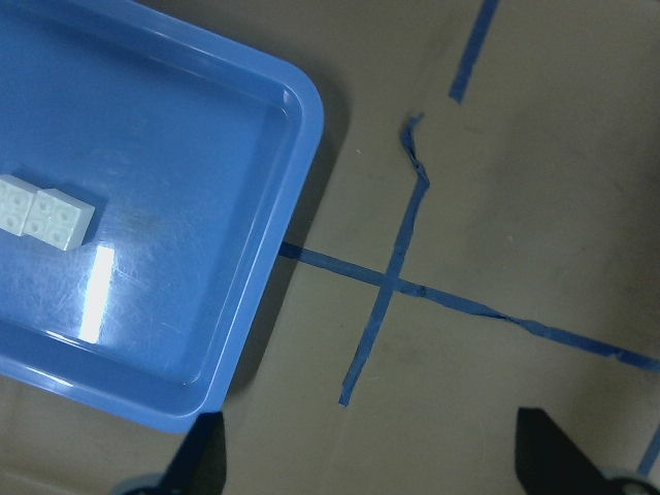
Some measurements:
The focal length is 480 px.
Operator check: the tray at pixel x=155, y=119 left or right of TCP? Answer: left
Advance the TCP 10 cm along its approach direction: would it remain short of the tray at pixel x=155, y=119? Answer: yes
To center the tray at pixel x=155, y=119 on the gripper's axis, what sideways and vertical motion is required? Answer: left 13.5 cm and up 13.1 cm
